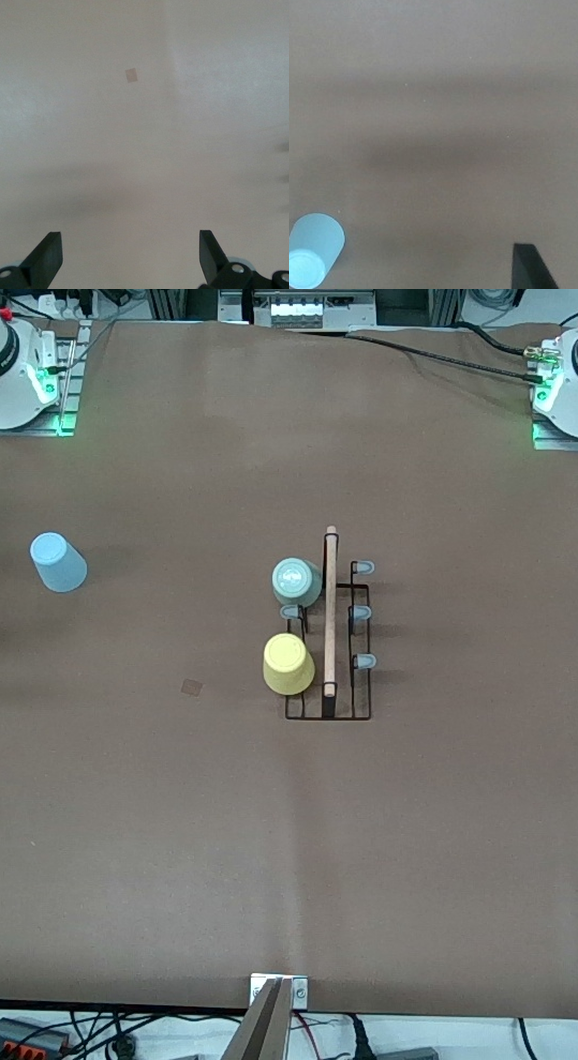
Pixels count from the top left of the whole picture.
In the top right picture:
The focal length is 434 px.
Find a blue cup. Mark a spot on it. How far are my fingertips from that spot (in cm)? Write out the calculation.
Where the fingertips would meet: at (389, 251), depth ~ 16.4 cm
Blue cup: at (312, 252), depth ~ 53.0 cm
Ahead = object depth - fingertip depth = 53.0 - 16.4 = 36.6 cm
Right of the fingertips ~ -11.8 cm
Down from the fingertips ~ 13.5 cm
Total distance = sqrt(ahead**2 + right**2 + down**2) = sqrt(36.6**2 + (-11.8)**2 + 13.5**2) = 40.8 cm
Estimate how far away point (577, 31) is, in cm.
55.5
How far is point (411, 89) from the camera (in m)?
0.570
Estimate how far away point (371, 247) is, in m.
0.616
